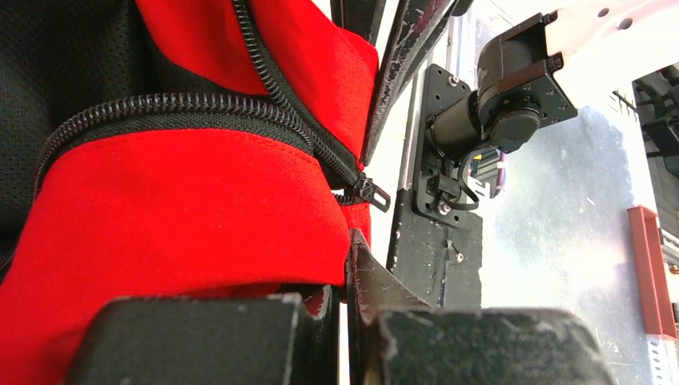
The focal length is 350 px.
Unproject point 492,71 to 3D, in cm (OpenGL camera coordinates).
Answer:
(12.6, 10.3, -29.3)

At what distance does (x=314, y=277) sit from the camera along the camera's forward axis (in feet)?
0.271

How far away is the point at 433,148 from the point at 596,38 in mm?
169

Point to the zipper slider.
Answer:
(370,192)

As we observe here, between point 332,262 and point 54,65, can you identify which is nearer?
point 332,262

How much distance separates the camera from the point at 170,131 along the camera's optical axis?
78 mm

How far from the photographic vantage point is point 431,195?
0.360 meters

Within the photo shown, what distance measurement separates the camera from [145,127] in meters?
0.079

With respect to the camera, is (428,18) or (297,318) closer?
(297,318)

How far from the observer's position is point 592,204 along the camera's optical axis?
536 millimetres

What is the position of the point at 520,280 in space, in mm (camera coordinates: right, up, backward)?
(205, -102, -400)

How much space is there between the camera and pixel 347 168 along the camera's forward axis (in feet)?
0.411

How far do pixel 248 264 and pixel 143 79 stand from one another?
85 millimetres

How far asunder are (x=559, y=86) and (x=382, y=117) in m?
0.208

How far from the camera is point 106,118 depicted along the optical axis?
0.078 metres

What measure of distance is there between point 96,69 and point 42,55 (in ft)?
0.061

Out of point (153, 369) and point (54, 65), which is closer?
point (153, 369)

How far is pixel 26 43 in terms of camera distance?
0.116 m
